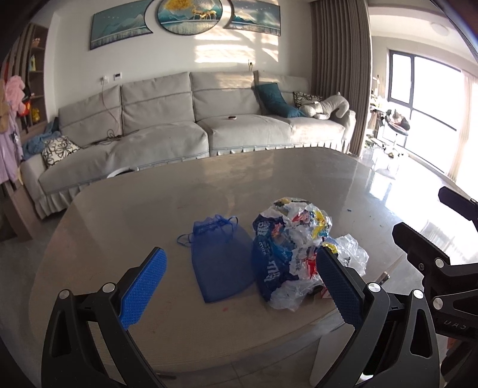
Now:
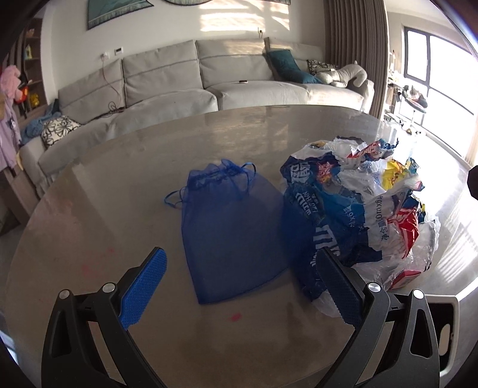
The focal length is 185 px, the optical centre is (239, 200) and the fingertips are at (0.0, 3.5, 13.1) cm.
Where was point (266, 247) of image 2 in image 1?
[242, 269]
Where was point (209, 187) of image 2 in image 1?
[207, 233]
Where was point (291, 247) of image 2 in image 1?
[256, 270]
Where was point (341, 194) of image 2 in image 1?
[282, 244]
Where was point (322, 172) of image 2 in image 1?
[275, 229]
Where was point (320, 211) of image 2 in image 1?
[271, 252]
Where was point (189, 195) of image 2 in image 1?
[195, 238]
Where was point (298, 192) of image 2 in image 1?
[260, 241]
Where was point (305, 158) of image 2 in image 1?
[268, 217]
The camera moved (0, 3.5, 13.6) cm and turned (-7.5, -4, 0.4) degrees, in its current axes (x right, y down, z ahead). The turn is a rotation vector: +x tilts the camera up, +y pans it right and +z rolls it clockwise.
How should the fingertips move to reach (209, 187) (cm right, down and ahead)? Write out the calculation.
Match in image 1: (207, 233)
Lens distortion: too large to triangulate
Depth ≈ 24.9 cm
Right of the camera = (x − centre x) × depth / focal length = (209 − 239) × 24.9 / 185 = -4.0 cm
Down from the camera = (y − centre y) × depth / focal length = (187 − 200) × 24.9 / 185 = -1.7 cm
From the fingertips = (right, down, depth) − fingertips = (-4.0, -1.7, 24.9) − (0.0, 3.5, 13.1) = (-4.0, -5.2, 11.8) cm
Between the fingers? no
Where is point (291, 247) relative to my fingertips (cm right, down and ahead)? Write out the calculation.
Match in image 1: (256, 270)
Lens distortion: too large to triangulate
Depth ≈ 17.0 cm
Right of the camera ≈ 5.0 cm
Down from the camera ≈ 4.6 cm
From the fingertips = (right, down, depth) − fingertips = (5.0, 4.6, 17.0) − (0.0, 3.5, 13.1) = (5.0, 1.1, 3.9) cm
Between the fingers? no
